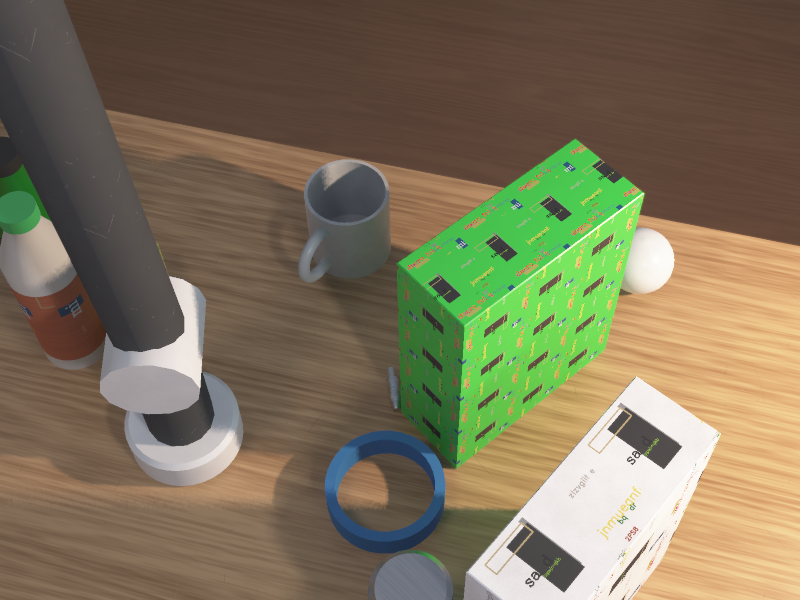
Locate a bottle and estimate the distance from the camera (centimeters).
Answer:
[48, 285], 85.9 centimeters

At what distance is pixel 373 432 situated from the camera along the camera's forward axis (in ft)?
2.930

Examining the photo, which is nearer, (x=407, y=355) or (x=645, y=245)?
(x=407, y=355)

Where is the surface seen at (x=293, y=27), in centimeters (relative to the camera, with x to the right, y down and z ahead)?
(-20.4, -52.3, 219.5)

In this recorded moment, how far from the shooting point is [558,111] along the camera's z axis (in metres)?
2.062

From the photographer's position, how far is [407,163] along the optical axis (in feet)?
6.558

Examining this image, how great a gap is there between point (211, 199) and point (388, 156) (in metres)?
0.977

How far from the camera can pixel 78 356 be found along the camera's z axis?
0.943 metres

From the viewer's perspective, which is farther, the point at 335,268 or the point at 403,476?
the point at 335,268

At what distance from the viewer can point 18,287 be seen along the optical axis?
2.824 feet

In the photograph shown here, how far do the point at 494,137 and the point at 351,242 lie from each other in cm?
111.5

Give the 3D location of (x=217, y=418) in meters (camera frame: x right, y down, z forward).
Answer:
(-0.142, 0.092, 0.890)

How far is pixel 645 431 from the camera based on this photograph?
2.248 ft

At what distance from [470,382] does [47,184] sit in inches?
12.71

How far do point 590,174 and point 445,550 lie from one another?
0.301m

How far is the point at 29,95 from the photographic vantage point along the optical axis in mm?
561

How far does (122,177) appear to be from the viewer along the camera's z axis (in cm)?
64.5

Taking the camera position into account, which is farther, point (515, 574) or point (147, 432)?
point (147, 432)
